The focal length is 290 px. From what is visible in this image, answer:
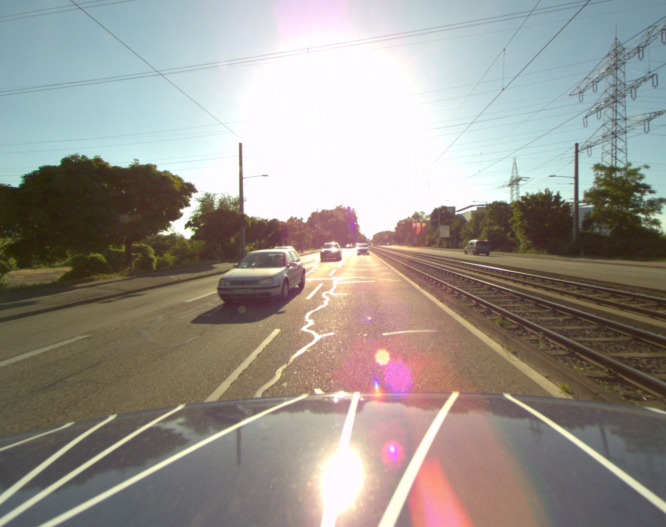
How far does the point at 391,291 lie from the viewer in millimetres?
9709

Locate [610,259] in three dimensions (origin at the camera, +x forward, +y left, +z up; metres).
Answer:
(22.44, -23.33, 0.34)

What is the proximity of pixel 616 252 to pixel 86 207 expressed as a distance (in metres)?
36.4

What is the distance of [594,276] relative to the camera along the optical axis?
1223cm

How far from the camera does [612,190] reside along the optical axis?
79.4 ft

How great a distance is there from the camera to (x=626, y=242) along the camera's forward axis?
22257 millimetres

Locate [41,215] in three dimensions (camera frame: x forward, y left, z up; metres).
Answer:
(11.92, 10.85, 1.85)

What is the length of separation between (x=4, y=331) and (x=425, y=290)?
10.2 m

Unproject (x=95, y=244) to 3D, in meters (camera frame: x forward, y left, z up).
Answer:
(15.03, 11.21, 0.94)

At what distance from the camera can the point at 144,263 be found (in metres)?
41.7

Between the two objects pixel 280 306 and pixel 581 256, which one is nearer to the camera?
pixel 280 306

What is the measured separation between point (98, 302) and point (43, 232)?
5.80m

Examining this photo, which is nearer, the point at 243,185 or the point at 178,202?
the point at 178,202

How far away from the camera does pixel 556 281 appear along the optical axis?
37.8 ft

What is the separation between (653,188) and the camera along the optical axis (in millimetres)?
22718

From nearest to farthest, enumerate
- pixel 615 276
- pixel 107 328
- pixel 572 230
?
1. pixel 107 328
2. pixel 615 276
3. pixel 572 230

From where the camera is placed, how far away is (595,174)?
26077 millimetres

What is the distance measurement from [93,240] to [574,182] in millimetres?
38817

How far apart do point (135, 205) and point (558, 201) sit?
3950cm

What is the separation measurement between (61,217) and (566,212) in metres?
42.8

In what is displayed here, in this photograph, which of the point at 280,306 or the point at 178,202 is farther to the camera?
the point at 178,202

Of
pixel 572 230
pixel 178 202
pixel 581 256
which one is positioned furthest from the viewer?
pixel 572 230

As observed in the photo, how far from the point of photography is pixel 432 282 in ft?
39.4
